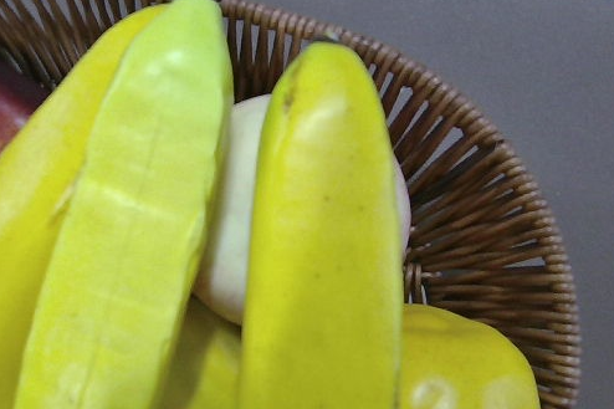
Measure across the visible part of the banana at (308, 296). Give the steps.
Real span ≈ 3.5 cm
Edge pixels: (247, 293), (401, 302)
Apparent span = √((401 - 247)² + (302 - 293)²) = 154 px
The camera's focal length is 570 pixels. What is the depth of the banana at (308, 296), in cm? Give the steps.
Depth = focal length · real span / apparent span = 570 · 3.5 / 154 = 13.0 cm
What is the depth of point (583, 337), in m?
0.224
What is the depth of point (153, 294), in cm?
13.5
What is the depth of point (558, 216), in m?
0.224
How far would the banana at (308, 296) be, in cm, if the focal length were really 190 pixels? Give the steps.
Depth = focal length · real span / apparent span = 190 · 3.5 / 154 = 4.3 cm
